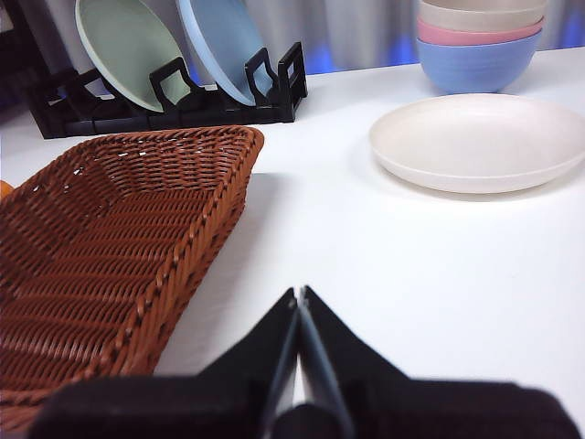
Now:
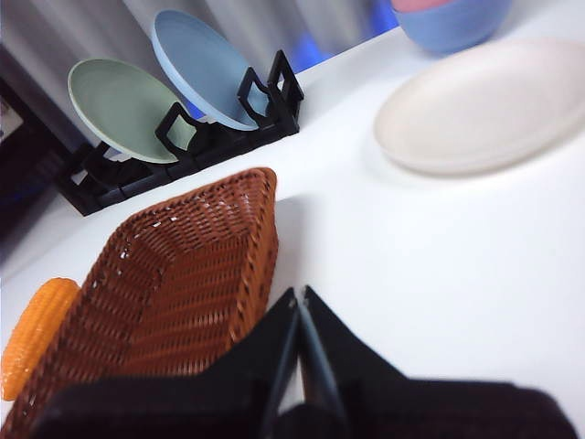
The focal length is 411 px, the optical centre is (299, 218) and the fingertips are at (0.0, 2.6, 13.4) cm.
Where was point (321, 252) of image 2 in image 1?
[285, 227]
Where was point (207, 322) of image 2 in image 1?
[141, 258]
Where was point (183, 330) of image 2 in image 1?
[113, 260]
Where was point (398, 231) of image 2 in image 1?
[370, 227]
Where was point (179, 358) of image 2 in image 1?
[103, 283]
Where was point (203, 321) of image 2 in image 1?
[136, 256]
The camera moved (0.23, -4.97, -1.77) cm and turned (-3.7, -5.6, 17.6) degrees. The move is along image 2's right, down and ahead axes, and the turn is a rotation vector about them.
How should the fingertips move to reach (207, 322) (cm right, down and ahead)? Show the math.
In image 1: (141, 258)
Lens distortion: small
Without the rotation = (141, 258) rotated by (3.7, 5.6, -17.6) degrees = (201, 269)
Shift in y = 269 - 322 = -53 px
Pixels from centre = 269 - 218 = 51 px
Depth = (focal length × move down - pixels from centre × move ahead) / shift = (411 × (-4.97) - 51 × (-1.77)) / (-53) = (-2042.67 - (-90.27)) / (-53) = -1952.4 / (-53) = 36.8 cm
Right of the camera = (x - centre x) × depth / focal length = (207 - 299) × 36.8 / 411 = -8.2 cm
Down from the camera = (y - centre y) × depth / focal length = (322 - 218) × 36.8 / 411 = 9.3 cm
From the fingertips = (right, down, depth) - fingertips = (-8.2, 9.3, 36.8) - (0.0, 2.6, 13.4) = (-8.2, 6.7, 23.4) cm
Between the fingers? no
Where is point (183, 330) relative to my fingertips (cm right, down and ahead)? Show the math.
In image 1: (113, 260)
Lens distortion: small
Without the rotation = (113, 260) rotated by (3.7, 5.6, -17.6) degrees = (176, 279)
Shift in y = 279 - 330 = -51 px
Pixels from centre = 279 - 218 = 61 px
Depth = (focal length × move down - pixels from centre × move ahead) / shift = (411 × (-4.97) - 61 × (-1.77)) / (-51) = (-2042.67 - (-107.97)) / (-51) = -1934.7 / (-51) = 37.9 cm
Right of the camera = (x - centre x) × depth / focal length = (183 - 299) × 37.9 / 411 = -10.7 cm
Down from the camera = (y - centre y) × depth / focal length = (330 - 218) × 37.9 / 411 = 10.3 cm
From the fingertips = (right, down, depth) - fingertips = (-10.7, 10.3, 37.9) - (0.0, 2.6, 13.4) = (-10.7, 7.7, 24.5) cm
Between the fingers? no
